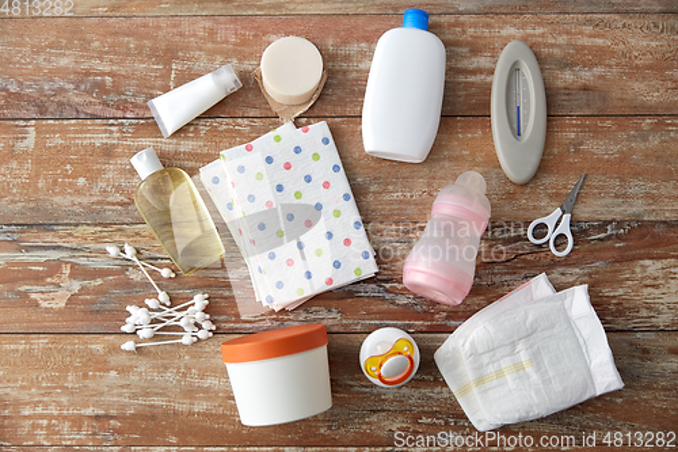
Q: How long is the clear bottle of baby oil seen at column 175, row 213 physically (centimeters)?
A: ~15.9 centimetres
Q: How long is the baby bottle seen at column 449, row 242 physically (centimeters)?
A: ~16.1 centimetres
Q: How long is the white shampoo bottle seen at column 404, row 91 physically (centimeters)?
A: ~18.0 centimetres
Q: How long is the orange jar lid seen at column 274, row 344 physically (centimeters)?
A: ~11.5 centimetres
